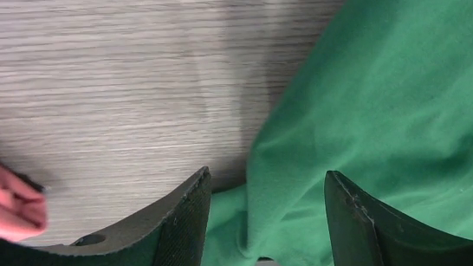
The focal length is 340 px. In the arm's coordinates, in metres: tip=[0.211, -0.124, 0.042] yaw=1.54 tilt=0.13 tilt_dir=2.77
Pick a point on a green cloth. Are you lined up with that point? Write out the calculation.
Green cloth: at (416, 78)
Spot straight below the gripper: (269, 162)
Error right in the image ≈ 0.063 m
Error up in the image ≈ 0.035 m
Image right, in the arm's axes = (cos(yaw), sin(yaw)) = (cos(1.54), sin(1.54)) = (0.031, 1.000)
Image up, in the arm's axes = (-sin(yaw), cos(yaw)) = (-1.000, 0.031)
Move = error right × image right + error up × image up = 0.063 × (0.031, 1.000) + 0.035 × (-1.000, 0.031) = (-0.033, 0.064) m
Target = tip + move = (0.211, -0.124) + (-0.033, 0.064) = (0.178, -0.060) m
Distance to move = √((-0.033)² + 0.064²) = 0.072 m
Lined up (within 0.02 m)? 0.072 ≥ 0.02, so no
